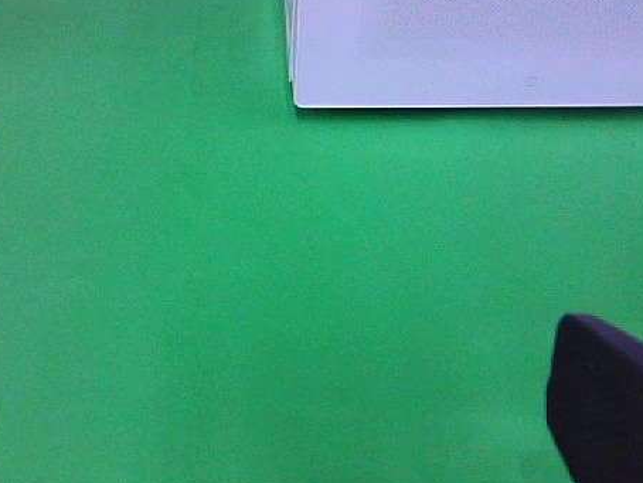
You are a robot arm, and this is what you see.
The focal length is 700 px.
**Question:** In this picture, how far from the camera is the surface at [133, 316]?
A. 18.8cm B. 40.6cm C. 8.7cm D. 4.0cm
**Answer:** B. 40.6cm

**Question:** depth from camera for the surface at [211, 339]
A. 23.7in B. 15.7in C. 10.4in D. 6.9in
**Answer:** B. 15.7in

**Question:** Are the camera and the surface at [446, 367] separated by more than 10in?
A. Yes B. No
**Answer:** A. Yes

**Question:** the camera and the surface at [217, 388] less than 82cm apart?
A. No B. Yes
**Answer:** B. Yes

